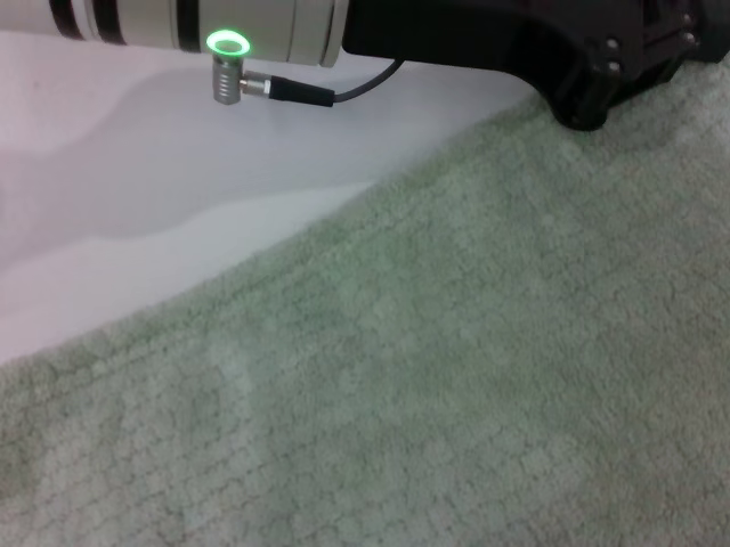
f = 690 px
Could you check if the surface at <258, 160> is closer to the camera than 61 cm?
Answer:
yes
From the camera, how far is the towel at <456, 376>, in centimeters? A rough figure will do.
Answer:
23 cm
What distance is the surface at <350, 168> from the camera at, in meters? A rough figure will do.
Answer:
0.29 m
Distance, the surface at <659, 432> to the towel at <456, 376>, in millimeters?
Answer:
63 mm
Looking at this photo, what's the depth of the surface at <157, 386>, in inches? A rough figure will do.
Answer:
10 in
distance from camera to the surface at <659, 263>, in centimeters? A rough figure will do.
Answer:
23 cm
